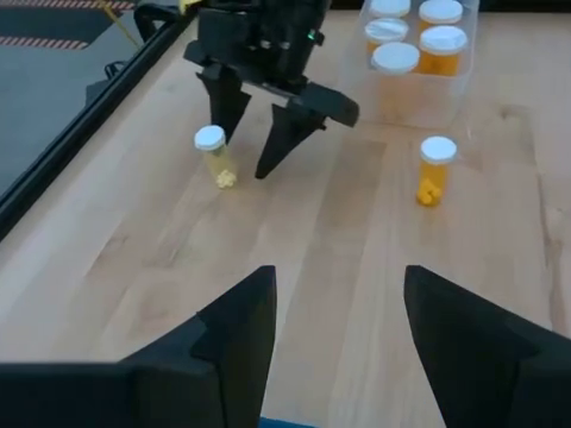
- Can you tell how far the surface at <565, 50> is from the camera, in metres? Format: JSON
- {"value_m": 0.435}
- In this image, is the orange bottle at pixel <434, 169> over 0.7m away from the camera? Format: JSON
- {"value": false}
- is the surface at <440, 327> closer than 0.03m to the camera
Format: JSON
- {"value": false}
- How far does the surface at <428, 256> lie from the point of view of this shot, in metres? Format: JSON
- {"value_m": 0.304}
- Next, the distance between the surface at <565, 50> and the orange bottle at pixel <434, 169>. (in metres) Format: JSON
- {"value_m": 0.299}
